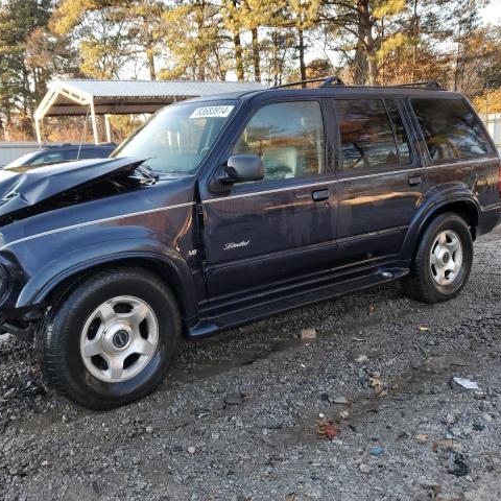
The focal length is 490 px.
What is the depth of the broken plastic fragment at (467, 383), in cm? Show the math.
Edges: (452, 378), (479, 388)
Actual size: about 18.6 cm
Size in the image = sqrt((479 - 452)^2 + (388 - 378)^2) = 29 px
Depth = focal length * actual size / size in the image = 490 * 18.6 / 29 = 314.3 cm
